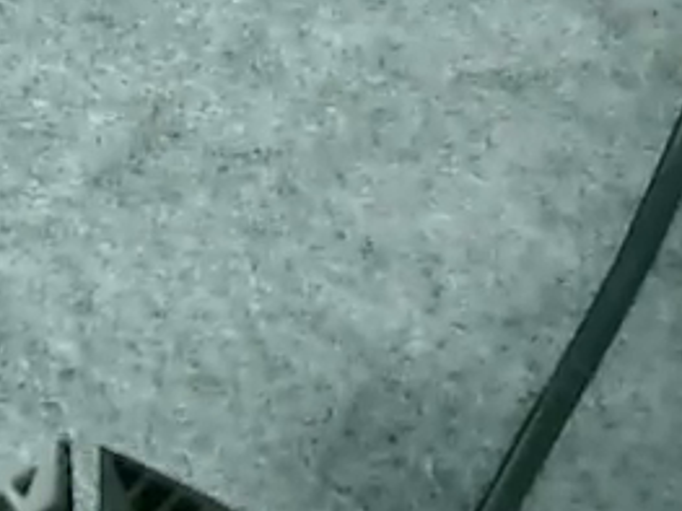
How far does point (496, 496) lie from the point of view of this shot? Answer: It's 185 millimeters away.
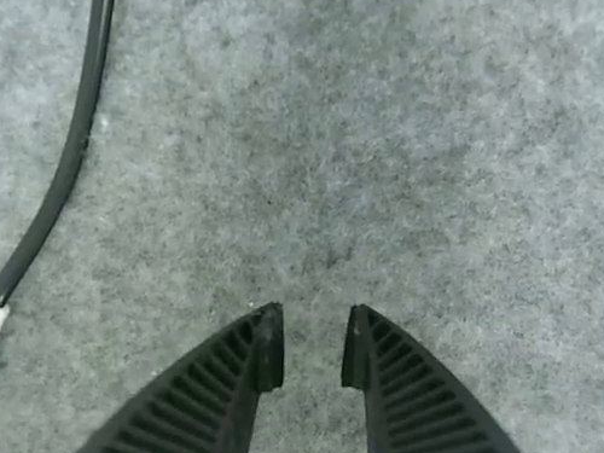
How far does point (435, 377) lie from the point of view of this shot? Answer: It's 102 millimeters away.
